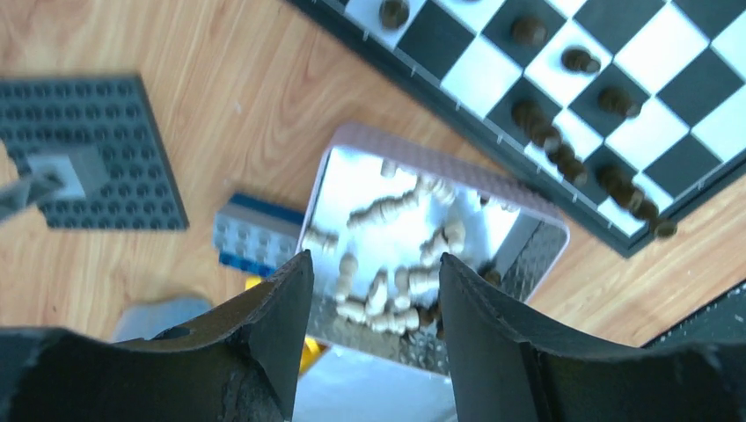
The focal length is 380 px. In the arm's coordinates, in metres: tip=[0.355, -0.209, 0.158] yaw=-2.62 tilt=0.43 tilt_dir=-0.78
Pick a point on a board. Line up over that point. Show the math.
Board: at (664, 44)
Where the gripper would land: (395, 170)
Gap right in the picture ≈ 0.149 m
Gap up in the picture ≈ 0.074 m
Picture right, in the arm's axes = (cos(yaw), sin(yaw)) = (cos(-2.62), sin(-2.62)) = (-0.867, -0.498)
Picture up, in the arm's axes = (-sin(yaw), cos(yaw)) = (0.498, -0.867)
Move = gap right × picture right + gap up × picture up = 0.149 × (-0.867, -0.498) + 0.074 × (0.498, -0.867) = (-0.092, -0.138) m
Target = tip + move = (0.355, -0.209) + (-0.092, -0.138) = (0.263, -0.347) m
Distance to move = √((-0.092)² + (-0.138)²) = 0.166 m
Lined up already (within 0.02 m)? 0.166 ≥ 0.02, so no
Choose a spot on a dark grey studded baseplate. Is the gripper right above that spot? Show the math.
Dark grey studded baseplate: at (69, 112)
Where the gripper would land: (395, 170)
Gap right in the picture ≈ -0.247 m
Gap up in the picture ≈ 0.020 m
Picture right, in the arm's axes = (cos(yaw), sin(yaw)) = (cos(-2.62), sin(-2.62)) = (-0.867, -0.498)
Picture up, in the arm's axes = (-sin(yaw), cos(yaw)) = (0.498, -0.867)
Move = gap right × picture right + gap up × picture up = -0.247 × (-0.867, -0.498) + 0.020 × (0.498, -0.867) = (0.224, 0.106) m
Target = tip + move = (0.355, -0.209) + (0.224, 0.106) = (0.579, -0.103) m
Distance to move = √(0.224² + 0.106²) = 0.248 m
Lined up (within 0.02 m)? 0.248 ≥ 0.02, so no
